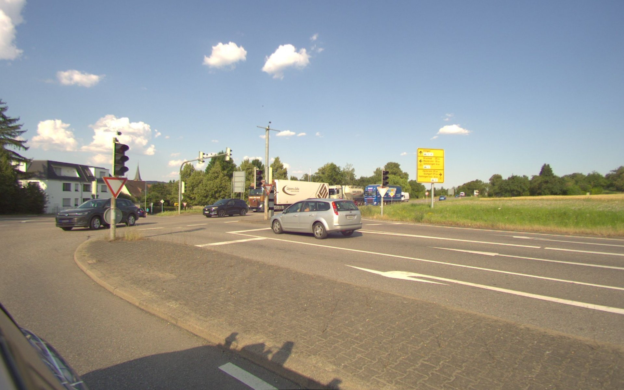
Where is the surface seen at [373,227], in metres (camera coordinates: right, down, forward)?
(3.53, 1.74, 17.18)

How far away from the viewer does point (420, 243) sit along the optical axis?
10.7m

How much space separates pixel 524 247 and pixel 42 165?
76.1 meters

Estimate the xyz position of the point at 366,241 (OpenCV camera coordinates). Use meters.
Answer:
(2.10, 1.62, 11.47)

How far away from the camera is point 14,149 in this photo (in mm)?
50773

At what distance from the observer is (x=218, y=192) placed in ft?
194

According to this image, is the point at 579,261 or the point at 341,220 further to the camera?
the point at 341,220

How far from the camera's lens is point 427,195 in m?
67.0

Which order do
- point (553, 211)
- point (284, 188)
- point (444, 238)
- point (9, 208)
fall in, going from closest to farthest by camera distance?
point (444, 238) < point (553, 211) < point (284, 188) < point (9, 208)

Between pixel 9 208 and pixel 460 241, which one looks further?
pixel 9 208

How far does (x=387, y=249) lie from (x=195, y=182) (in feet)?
195

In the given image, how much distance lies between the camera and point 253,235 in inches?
557

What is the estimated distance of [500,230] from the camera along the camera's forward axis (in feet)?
47.9

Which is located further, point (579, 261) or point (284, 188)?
point (284, 188)

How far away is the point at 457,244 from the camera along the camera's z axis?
10425mm

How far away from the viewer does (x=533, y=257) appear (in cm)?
809

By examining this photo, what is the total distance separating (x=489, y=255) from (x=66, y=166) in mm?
78509

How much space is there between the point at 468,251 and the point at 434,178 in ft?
52.7

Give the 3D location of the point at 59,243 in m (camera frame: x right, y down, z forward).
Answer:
(-8.91, 1.74, 11.66)

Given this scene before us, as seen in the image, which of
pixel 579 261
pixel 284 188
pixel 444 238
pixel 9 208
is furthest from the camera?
pixel 9 208

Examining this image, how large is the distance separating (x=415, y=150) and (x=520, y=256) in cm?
1649

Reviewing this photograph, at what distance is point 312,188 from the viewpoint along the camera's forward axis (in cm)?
4810

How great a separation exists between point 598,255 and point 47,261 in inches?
539
